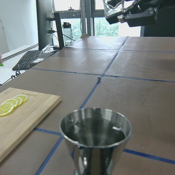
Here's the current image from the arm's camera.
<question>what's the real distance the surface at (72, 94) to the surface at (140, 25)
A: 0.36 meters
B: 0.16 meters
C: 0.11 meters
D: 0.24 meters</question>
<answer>A</answer>
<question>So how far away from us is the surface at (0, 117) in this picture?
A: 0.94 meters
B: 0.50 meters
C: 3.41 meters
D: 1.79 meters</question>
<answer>B</answer>
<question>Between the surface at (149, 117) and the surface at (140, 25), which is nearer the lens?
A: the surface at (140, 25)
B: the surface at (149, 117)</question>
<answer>A</answer>
